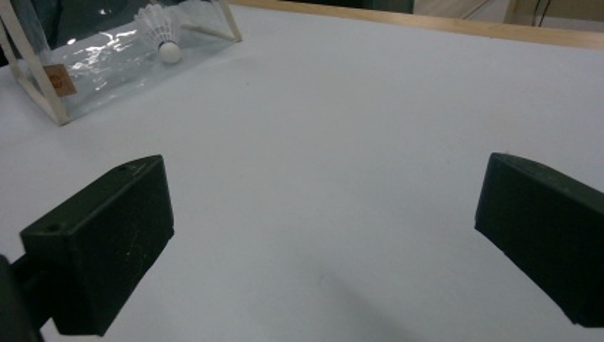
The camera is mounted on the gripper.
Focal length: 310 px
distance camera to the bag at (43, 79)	31 centimeters
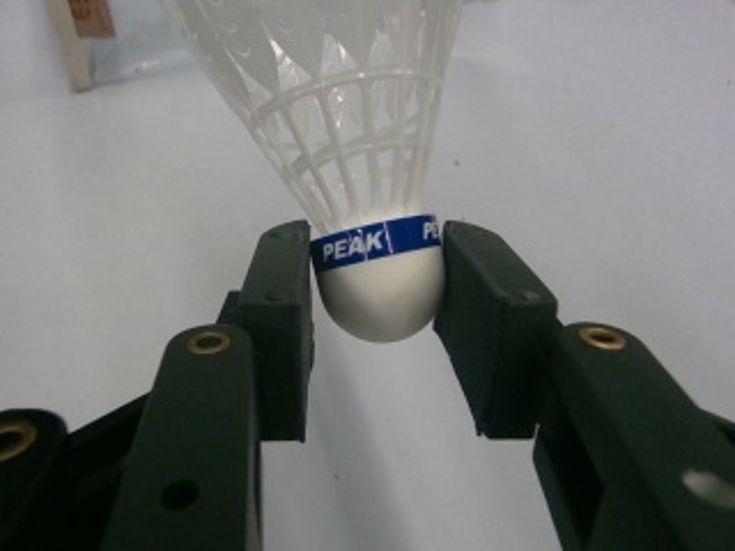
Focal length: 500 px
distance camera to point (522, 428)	8 centimeters
